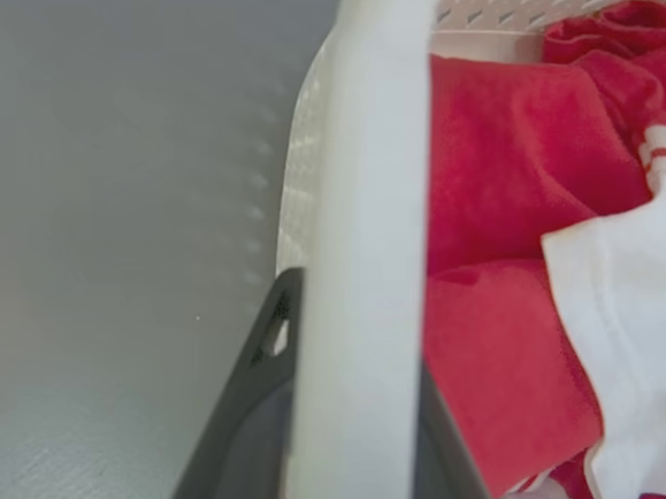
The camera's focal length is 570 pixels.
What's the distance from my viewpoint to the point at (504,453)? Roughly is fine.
about 15 centimetres

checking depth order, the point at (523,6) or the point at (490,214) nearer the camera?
the point at (490,214)

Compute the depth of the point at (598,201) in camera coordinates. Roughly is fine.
about 15 centimetres

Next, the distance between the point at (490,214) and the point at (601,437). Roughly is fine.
about 7 centimetres

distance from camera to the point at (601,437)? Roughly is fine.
about 16 centimetres

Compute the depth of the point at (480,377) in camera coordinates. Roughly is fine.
about 14 centimetres

